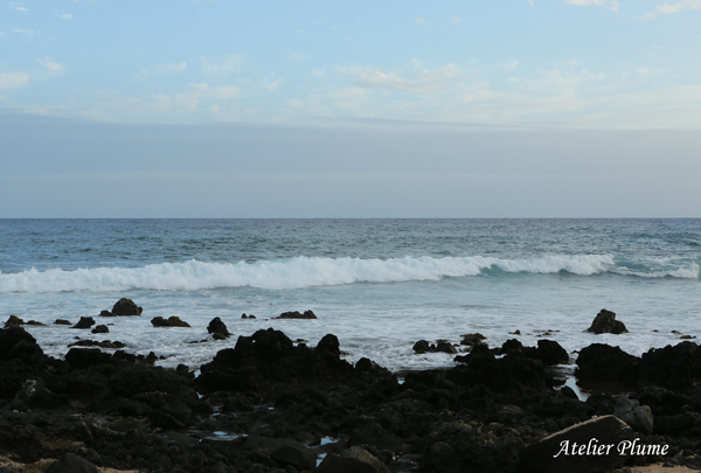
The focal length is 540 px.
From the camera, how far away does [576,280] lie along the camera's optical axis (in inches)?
1037

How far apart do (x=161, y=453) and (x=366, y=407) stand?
262cm

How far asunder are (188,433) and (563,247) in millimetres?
42248

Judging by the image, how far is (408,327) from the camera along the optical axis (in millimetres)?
12867

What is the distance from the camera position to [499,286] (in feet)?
77.6

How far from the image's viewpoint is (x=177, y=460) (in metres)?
5.05

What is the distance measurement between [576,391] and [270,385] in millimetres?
4586

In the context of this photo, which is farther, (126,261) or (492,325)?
(126,261)

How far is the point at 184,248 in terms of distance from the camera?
37.8 meters

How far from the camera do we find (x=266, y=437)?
5805 mm

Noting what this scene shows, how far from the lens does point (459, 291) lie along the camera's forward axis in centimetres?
2173

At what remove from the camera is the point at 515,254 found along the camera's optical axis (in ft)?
124

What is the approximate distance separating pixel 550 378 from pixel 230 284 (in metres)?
16.8

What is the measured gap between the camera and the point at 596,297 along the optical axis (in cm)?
1981

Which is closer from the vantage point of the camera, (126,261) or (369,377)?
(369,377)

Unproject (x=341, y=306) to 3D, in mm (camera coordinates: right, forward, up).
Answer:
(-270, 16797, -2162)

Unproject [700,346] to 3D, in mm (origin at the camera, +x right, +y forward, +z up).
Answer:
(5677, 8836, -1782)

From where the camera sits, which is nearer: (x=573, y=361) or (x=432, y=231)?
(x=573, y=361)

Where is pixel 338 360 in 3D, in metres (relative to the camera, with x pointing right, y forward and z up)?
(-0.20, 9.07, -2.06)

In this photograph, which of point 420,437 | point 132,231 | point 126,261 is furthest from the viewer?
point 132,231

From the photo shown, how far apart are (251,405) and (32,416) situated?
8.20 ft

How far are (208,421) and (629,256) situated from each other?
119 feet

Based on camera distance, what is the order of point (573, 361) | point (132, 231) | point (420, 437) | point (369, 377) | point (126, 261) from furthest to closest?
1. point (132, 231)
2. point (126, 261)
3. point (573, 361)
4. point (369, 377)
5. point (420, 437)
